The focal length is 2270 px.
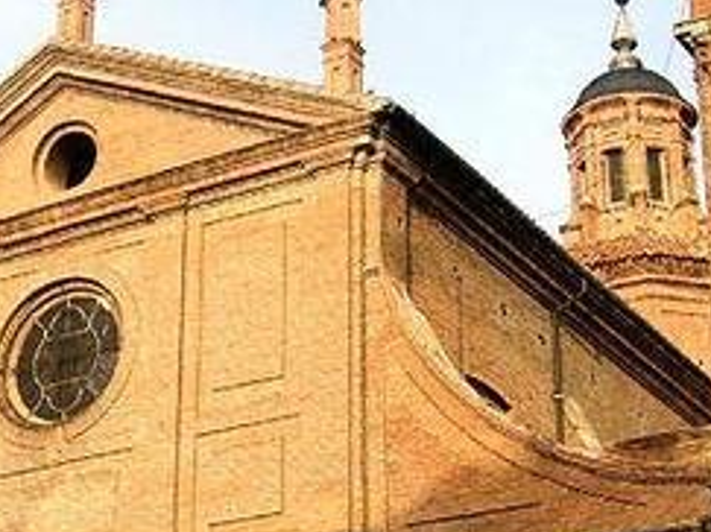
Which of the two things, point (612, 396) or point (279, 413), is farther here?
point (612, 396)

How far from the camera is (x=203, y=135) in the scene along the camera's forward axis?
25.4 m

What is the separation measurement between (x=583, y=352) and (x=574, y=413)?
1.51m

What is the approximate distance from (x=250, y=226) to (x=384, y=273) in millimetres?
1939

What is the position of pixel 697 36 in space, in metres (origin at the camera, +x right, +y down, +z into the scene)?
(3.26, -2.19, 21.77)

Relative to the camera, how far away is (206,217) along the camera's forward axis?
24.8 meters

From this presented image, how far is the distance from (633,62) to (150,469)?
75.4 ft

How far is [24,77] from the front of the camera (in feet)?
89.3

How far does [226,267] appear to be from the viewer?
962 inches

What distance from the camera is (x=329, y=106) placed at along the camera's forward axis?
24.2m

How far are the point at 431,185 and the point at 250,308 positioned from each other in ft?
8.07

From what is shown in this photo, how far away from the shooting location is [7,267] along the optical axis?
86.7 feet

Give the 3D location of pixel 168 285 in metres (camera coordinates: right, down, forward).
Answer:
(-2.05, 0.21, 24.83)

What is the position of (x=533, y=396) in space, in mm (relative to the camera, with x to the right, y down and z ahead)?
(2085, 1523, 26805)

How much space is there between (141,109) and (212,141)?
1273 mm

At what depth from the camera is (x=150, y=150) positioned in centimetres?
2579

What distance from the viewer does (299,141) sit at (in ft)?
79.4

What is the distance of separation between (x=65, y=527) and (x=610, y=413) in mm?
8289

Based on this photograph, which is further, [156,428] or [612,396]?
[612,396]

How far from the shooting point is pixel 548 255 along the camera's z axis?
27.0 metres

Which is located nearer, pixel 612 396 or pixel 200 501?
pixel 200 501
